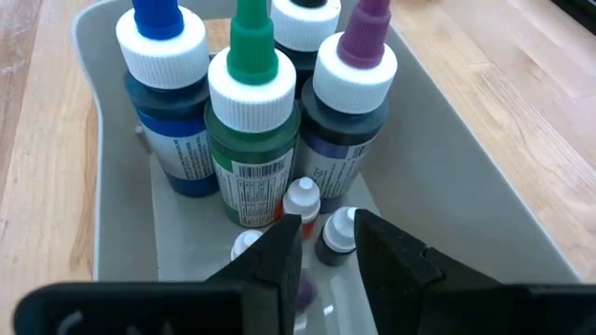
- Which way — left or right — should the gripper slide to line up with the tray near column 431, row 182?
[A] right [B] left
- [A]
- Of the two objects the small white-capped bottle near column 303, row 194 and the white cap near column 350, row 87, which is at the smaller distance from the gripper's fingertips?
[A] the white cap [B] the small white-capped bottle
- [B]
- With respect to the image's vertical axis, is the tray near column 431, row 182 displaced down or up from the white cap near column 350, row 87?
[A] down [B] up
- [A]
